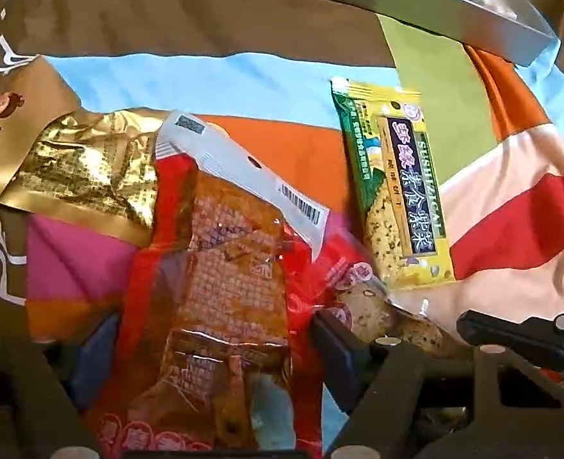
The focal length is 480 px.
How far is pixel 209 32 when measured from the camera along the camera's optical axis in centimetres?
23.0

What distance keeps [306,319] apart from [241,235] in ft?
0.110

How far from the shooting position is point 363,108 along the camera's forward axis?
233mm

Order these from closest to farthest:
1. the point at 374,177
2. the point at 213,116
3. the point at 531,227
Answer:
the point at 213,116 < the point at 374,177 < the point at 531,227

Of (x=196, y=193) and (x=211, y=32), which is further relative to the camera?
(x=211, y=32)

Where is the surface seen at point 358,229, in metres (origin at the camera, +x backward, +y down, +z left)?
(-0.229, 0.000, -0.037)

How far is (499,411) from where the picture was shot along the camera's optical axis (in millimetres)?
70

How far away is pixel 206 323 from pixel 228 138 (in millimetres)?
85

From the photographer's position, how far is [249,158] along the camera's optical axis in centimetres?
18.6

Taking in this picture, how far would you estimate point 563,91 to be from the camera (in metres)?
0.347

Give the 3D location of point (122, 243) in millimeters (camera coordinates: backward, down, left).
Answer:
(-167, 6, 58)

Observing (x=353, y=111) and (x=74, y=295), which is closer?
(x=74, y=295)

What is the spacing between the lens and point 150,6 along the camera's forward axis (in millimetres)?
226

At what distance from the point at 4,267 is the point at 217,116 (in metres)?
0.109

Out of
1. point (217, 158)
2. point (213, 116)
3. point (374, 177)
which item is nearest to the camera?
point (217, 158)

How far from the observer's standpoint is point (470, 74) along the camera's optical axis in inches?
11.66

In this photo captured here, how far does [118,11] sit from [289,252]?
0.159m

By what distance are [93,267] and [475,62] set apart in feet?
0.930

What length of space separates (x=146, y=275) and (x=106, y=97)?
0.292ft

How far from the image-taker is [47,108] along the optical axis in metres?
0.153

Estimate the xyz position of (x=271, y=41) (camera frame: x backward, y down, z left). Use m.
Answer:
(-0.238, -0.098, 0.004)

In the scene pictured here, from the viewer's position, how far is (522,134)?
1.002ft
